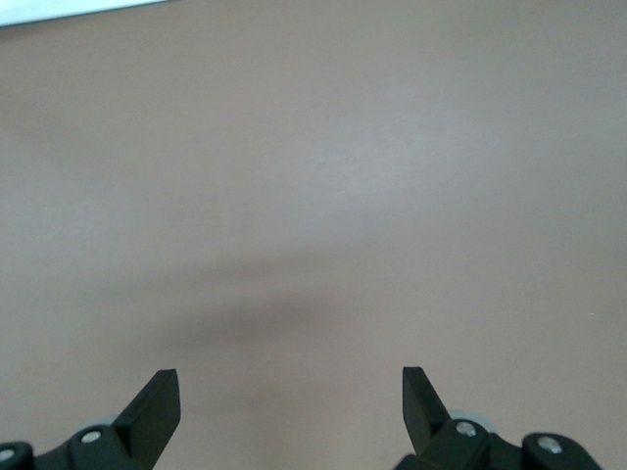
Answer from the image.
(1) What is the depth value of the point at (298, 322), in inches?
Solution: 24.6
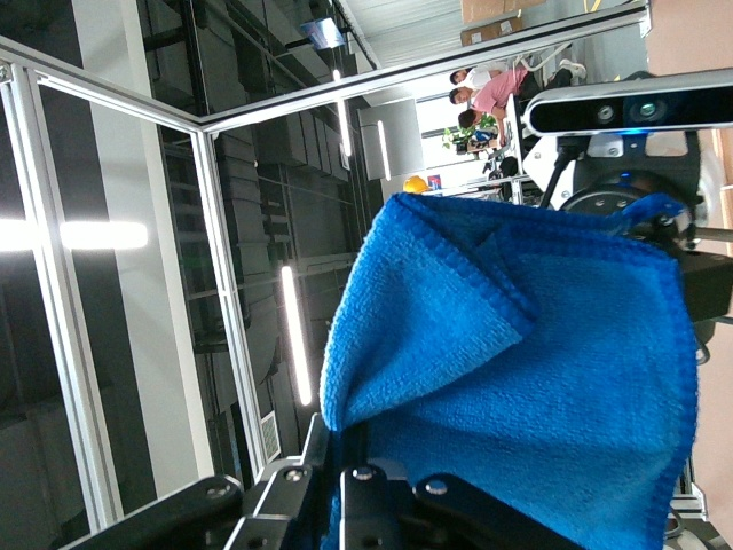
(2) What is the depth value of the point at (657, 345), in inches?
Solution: 5.8
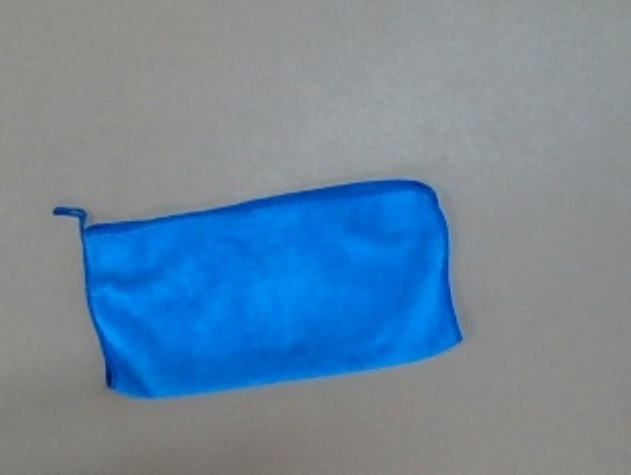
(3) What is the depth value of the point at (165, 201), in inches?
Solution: 25.3
